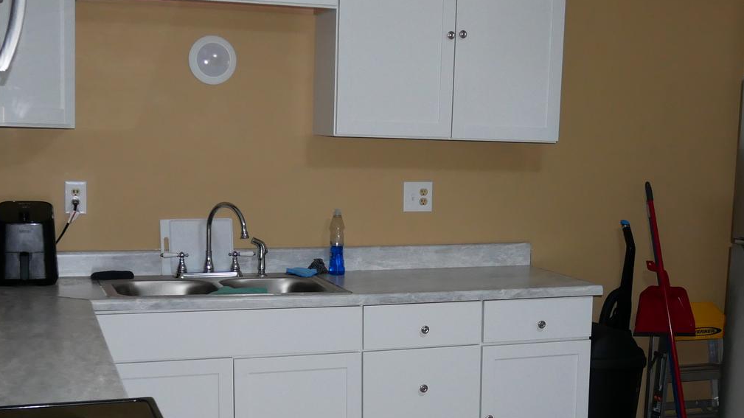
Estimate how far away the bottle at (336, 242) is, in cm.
418.3
